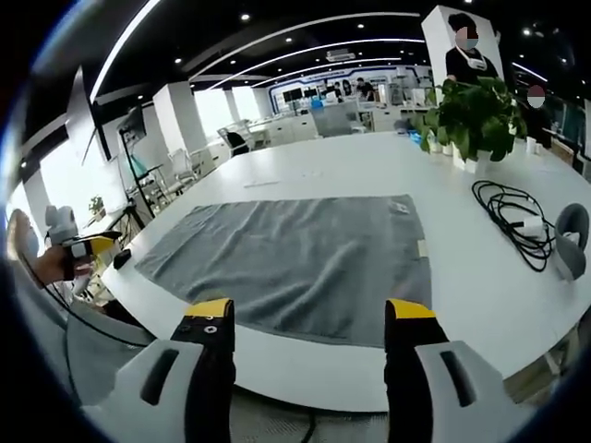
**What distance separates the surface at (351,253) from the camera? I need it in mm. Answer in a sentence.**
Its depth is about 310 millimetres.

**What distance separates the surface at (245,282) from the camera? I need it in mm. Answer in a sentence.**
Its depth is about 304 millimetres.

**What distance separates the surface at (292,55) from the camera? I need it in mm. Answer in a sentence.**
Its depth is about 4851 millimetres.

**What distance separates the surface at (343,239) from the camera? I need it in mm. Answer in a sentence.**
Its depth is about 342 millimetres.

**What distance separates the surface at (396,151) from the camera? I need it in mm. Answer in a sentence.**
Its depth is about 675 millimetres.

